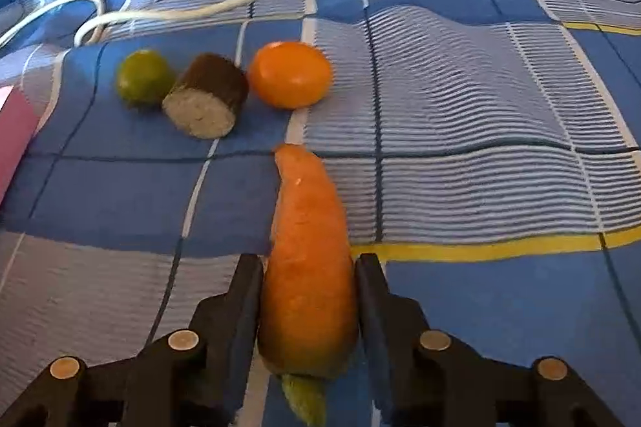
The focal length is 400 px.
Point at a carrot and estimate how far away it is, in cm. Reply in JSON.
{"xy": [310, 309], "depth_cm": 9.9}
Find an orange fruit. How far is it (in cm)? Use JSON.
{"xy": [289, 76], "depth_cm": 18.2}
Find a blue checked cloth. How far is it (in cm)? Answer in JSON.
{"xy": [572, 152], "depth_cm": 15.5}
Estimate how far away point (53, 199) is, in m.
0.18
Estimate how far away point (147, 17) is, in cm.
22.5
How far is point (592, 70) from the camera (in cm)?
18.7
